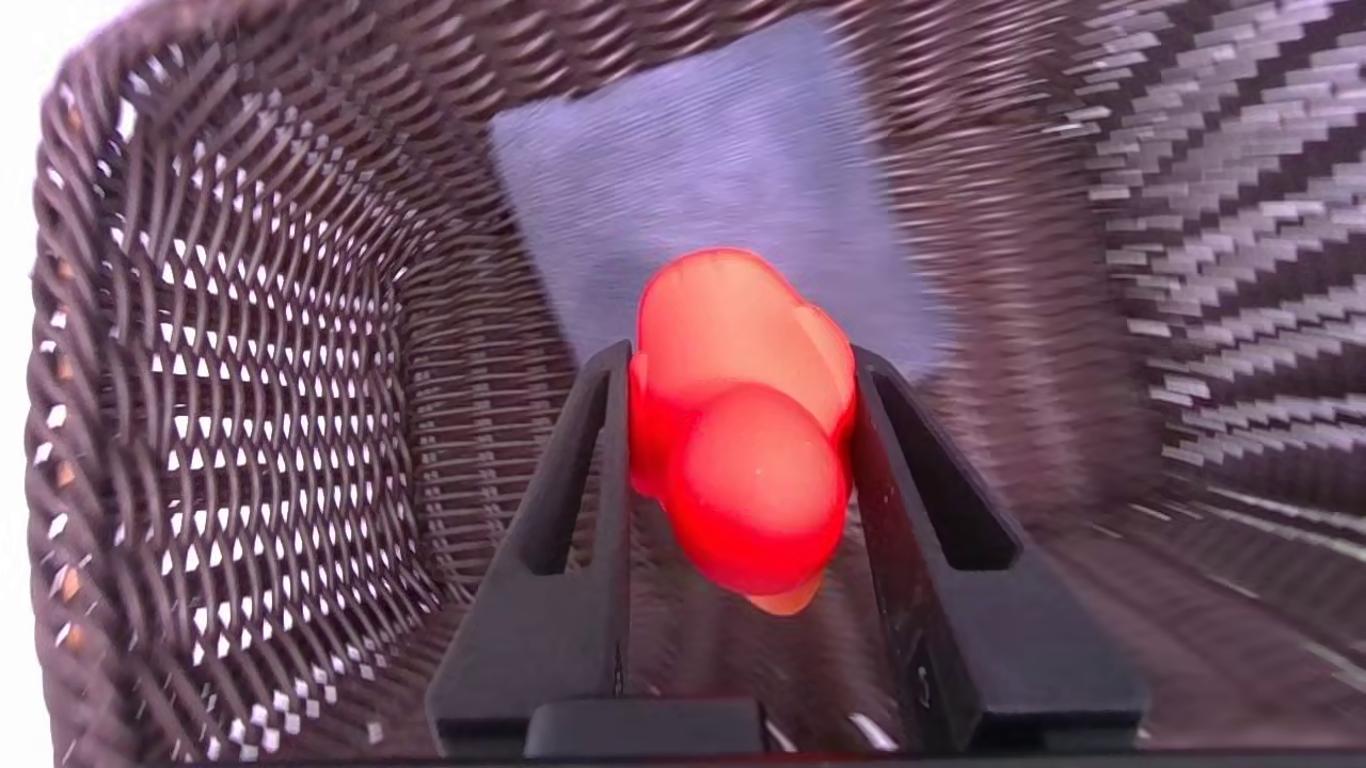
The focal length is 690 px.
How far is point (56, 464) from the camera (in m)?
0.15
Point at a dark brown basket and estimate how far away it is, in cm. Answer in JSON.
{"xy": [301, 374], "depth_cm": 20.3}
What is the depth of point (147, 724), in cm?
14.5
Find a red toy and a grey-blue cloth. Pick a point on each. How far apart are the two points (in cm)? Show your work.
Red toy: pixel (742, 364), depth ≈ 10.6 cm
Grey-blue cloth: pixel (709, 156), depth ≈ 16.4 cm
Gap across the image ≈ 5.2 cm
Depth gap = 16.4 - 10.6 = 5.8 cm
Total distance = √(gap across the image² + depth gap²) = √(5.2² + 5.8²) = 7.8 cm
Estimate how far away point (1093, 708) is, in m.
0.06
